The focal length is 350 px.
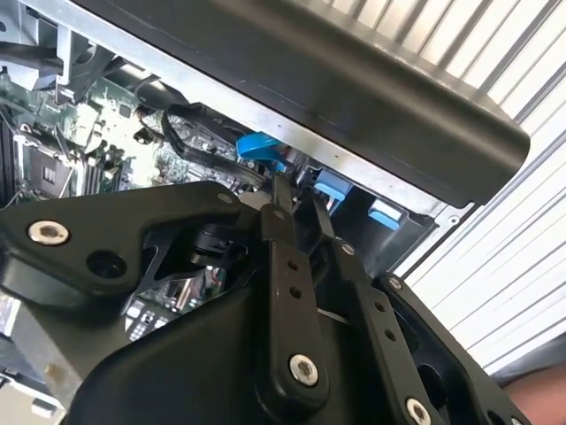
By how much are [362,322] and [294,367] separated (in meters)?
0.029

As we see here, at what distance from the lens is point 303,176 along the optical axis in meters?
0.181

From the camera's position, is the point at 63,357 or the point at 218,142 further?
the point at 218,142

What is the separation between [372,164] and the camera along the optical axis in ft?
0.504

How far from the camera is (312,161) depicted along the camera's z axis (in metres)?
0.176

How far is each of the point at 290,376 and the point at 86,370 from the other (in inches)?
1.42

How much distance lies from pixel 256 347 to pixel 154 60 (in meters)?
0.129

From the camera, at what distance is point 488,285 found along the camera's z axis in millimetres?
373

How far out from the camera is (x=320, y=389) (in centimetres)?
6.3

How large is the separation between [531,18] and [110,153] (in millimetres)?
383

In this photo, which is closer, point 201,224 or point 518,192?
point 201,224

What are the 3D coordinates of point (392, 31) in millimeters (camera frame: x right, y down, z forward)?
(84, -136, 263)

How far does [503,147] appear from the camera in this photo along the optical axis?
14.1 cm

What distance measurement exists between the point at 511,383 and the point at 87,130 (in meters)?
0.734

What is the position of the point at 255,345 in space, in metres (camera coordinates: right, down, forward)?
(-0.005, 0.028, 0.073)

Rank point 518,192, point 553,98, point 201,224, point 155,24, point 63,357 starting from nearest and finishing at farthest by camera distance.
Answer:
point 63,357, point 201,224, point 155,24, point 553,98, point 518,192

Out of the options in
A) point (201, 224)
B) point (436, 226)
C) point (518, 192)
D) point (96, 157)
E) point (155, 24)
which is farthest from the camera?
point (96, 157)

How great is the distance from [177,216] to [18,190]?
44.8 cm

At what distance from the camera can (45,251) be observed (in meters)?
0.064

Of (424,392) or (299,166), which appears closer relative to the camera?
(424,392)

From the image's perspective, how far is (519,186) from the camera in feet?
1.008

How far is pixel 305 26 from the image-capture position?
13.5 cm

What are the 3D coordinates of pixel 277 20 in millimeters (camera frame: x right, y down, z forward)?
(-2, -73, 133)
